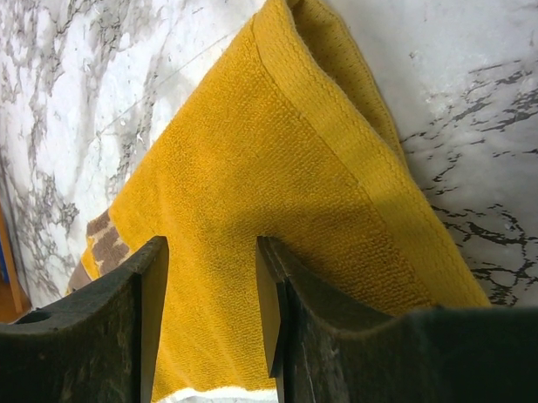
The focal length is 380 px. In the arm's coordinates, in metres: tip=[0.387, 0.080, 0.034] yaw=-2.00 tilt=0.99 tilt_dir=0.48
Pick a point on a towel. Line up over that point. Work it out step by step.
Towel: pixel (275, 159)
Going straight down, the gripper lands at: (232, 236)
Gap right in the image ≈ 0.022 m
Gap up in the image ≈ 0.036 m
Image right, in the arm's axes = (cos(yaw), sin(yaw)) = (cos(-2.00), sin(-2.00)) = (-0.416, -0.909)
Image up, in the arm's axes = (-sin(yaw), cos(yaw)) = (0.909, -0.416)
Move = gap right · image right + gap up · image up = 0.022 · (-0.416, -0.909) + 0.036 · (0.909, -0.416) = (0.024, -0.035) m
Target = tip + move = (0.387, 0.080) + (0.024, -0.035) = (0.411, 0.045) m
Distance to move = √(0.024² + (-0.035)²) = 0.042 m
Lined up before the move (within 0.02 m)? 0.042 ≥ 0.02, so no
